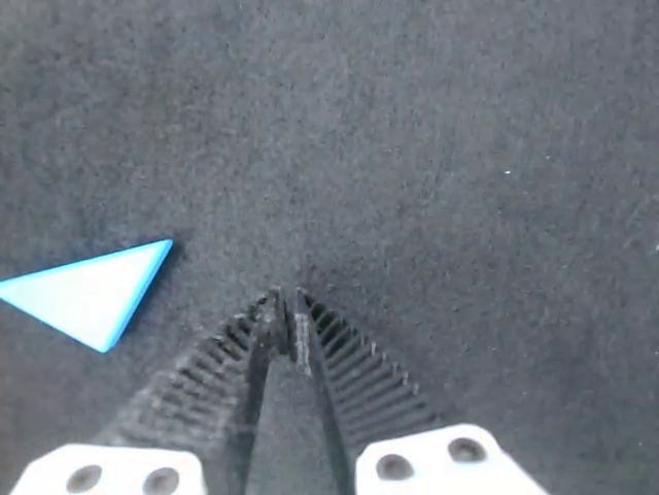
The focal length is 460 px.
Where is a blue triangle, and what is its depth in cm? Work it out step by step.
Location: (94, 293)
Endpoints: (83, 259), (106, 351)
Span in the image = sqrt((106 - 83)^2 + (351 - 259)^2) = 95 px
Physical span: about 2.5 cm
Depth = focal length * physical span / span in the image = 460 * 2.5 / 95 = 12.1 cm
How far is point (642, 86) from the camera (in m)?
0.130
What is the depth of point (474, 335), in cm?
13.6
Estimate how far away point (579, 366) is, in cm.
13.9
